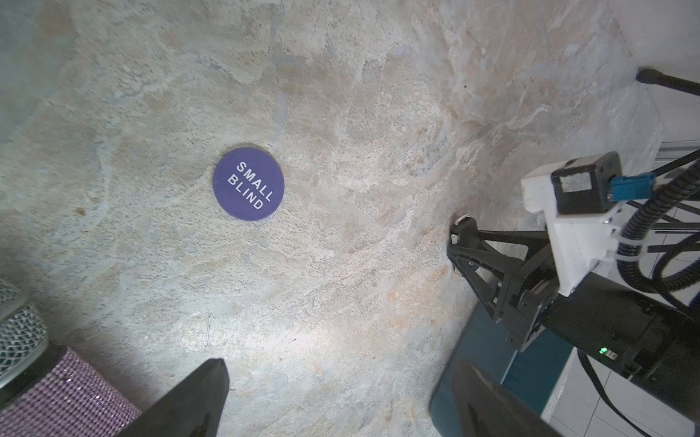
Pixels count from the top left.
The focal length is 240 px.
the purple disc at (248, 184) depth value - 168 millimeters
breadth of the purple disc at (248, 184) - 46 millimeters
